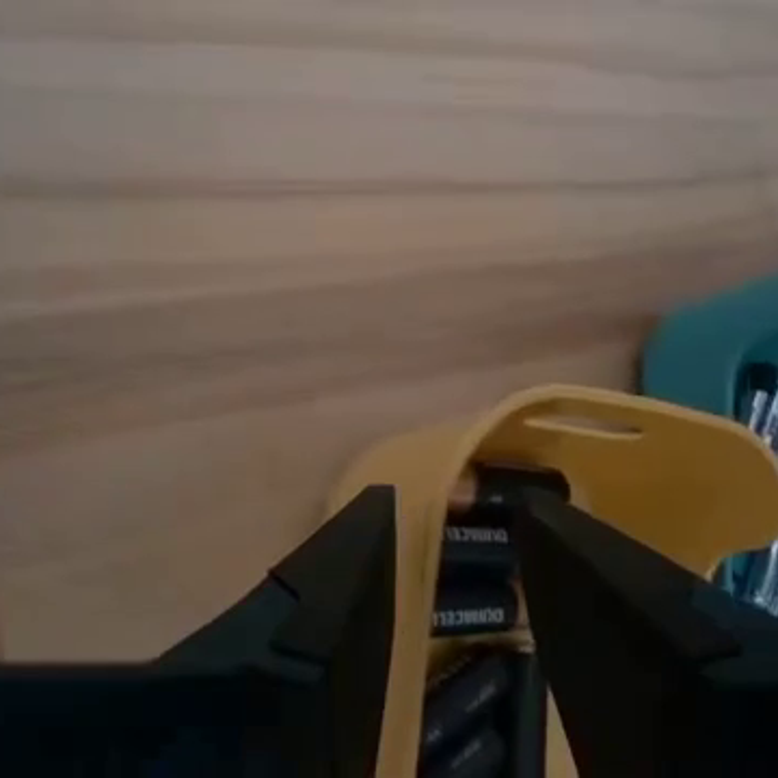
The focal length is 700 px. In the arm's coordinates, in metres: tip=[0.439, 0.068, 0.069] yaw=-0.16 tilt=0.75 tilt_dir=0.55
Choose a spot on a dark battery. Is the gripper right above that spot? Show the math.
Dark battery: pixel (474, 683)
Going straight down, the gripper lands at: (277, 503)
Error right in the image: about 0.046 m
Error up in the image: about -0.044 m
Image right, in the arm's axes = (cos(yaw), sin(yaw)) = (cos(-0.16), sin(-0.16)) = (0.987, -0.159)
Image up, in the arm's axes = (-sin(yaw), cos(yaw)) = (0.159, 0.987)
Move = error right * image right + error up * image up = 0.046 * (0.987, -0.159) + (-0.044) * (0.159, 0.987) = (0.038, -0.051) m
New position = tip + move = (0.439, 0.068) + (0.038, -0.051) = (0.477, 0.017) m
Distance to move = sqrt(0.038^2 + (-0.051)^2) = 0.064 m
Lined up (within 0.02 m)? 0.064 >= 0.02, so no
